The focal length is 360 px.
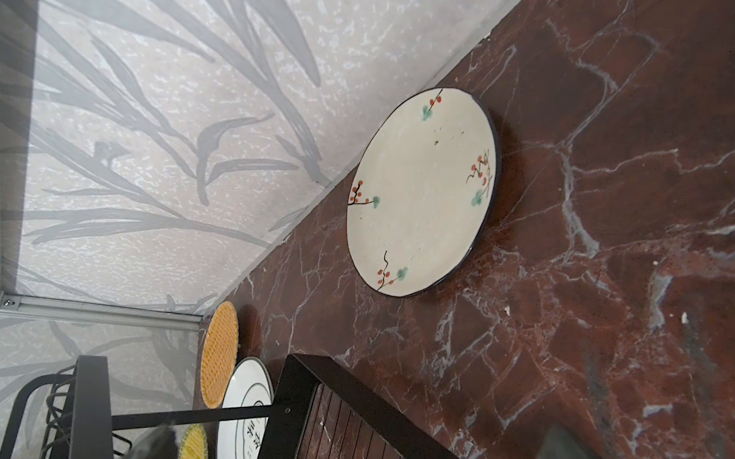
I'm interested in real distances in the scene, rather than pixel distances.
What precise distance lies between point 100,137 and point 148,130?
0.061m

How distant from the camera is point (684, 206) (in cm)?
21.6

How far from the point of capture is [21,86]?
0.381m

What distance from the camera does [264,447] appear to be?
386mm

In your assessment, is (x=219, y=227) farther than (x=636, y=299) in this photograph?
Yes

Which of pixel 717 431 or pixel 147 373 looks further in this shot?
pixel 147 373

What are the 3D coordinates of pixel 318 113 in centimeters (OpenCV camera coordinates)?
(-6.3, -13.7, 46.5)

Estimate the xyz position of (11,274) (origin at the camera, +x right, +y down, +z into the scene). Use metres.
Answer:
(-0.669, 0.079, 0.664)

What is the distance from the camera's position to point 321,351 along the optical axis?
18.08 inches

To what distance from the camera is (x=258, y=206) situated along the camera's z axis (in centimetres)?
60.3

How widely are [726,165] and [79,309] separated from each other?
1030 millimetres

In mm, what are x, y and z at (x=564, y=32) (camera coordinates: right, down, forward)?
(157, -146, 298)

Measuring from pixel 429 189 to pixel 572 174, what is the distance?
0.130m

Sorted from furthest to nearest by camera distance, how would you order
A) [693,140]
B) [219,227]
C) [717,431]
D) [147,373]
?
[147,373] > [219,227] > [693,140] > [717,431]

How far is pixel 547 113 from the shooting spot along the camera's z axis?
294 millimetres

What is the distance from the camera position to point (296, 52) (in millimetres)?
397

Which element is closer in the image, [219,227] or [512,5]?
[512,5]

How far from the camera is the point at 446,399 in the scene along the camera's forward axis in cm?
30.6

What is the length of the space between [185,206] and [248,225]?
0.355ft

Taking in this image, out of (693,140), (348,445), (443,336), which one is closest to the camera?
(693,140)

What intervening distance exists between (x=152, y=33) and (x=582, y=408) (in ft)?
1.539

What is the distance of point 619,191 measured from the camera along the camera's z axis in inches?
9.54

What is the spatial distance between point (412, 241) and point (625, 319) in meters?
0.185
